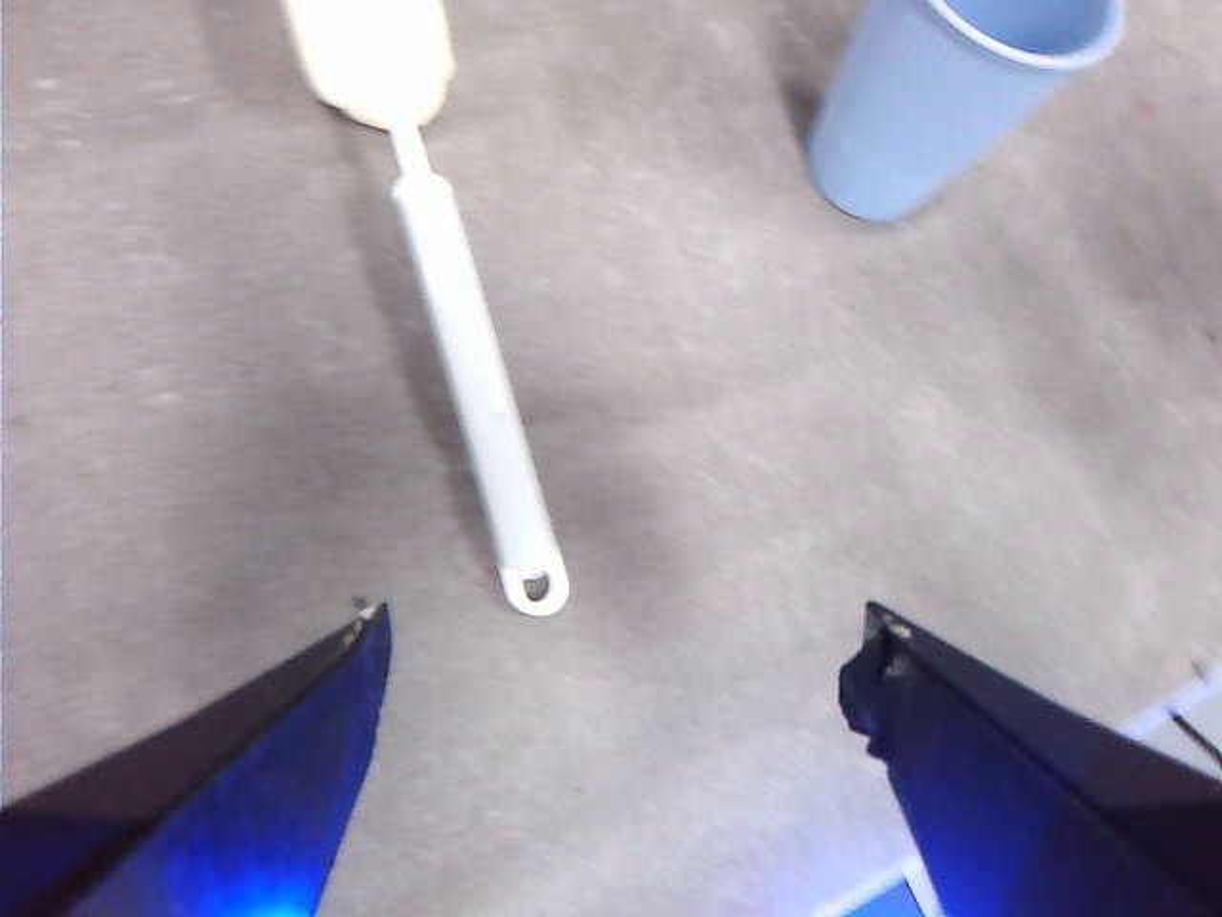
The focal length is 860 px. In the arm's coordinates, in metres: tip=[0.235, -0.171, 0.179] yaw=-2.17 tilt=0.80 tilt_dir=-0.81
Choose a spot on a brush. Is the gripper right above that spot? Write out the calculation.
Brush: at (472, 373)
Where the gripper would land: (520, 767)
Gap right in the image ≈ -0.024 m
Gap up in the image ≈ 0.126 m
Image right, in the arm's axes = (cos(yaw), sin(yaw)) = (cos(-2.17), sin(-2.17)) = (-0.564, -0.826)
Image up, in the arm's axes = (-sin(yaw), cos(yaw)) = (0.826, -0.564)
Move = gap right · image right + gap up · image up = -0.024 · (-0.564, -0.826) + 0.126 · (0.826, -0.564) = (0.118, -0.051) m
Goal = tip + move = (0.235, -0.171) + (0.118, -0.051) = (0.353, -0.222) m
Length of the move = √(0.118² + (-0.051)²) = 0.129 m
Lined up (within 0.02 m)? 0.129 ≥ 0.02, so no
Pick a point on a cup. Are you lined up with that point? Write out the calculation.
Cup: at (953, 98)
Where the gripper would land: (520, 767)
Gap right in the image ≈ 0.134 m
Gap up in the image ≈ 0.215 m
Image right, in the arm's axes = (cos(yaw), sin(yaw)) = (cos(-2.17), sin(-2.17)) = (-0.564, -0.826)
Image up, in the arm's axes = (-sin(yaw), cos(yaw)) = (0.826, -0.564)
Move = gap right · image right + gap up · image up = 0.134 · (-0.564, -0.826) + 0.215 · (0.826, -0.564) = (0.102, -0.232) m
Goal = tip + move = (0.235, -0.171) + (0.102, -0.232) = (0.337, -0.403) m
Length of the move = √(0.102² + (-0.232)²) = 0.253 m
Lined up (within 0.02 m)? 0.253 ≥ 0.02, so no
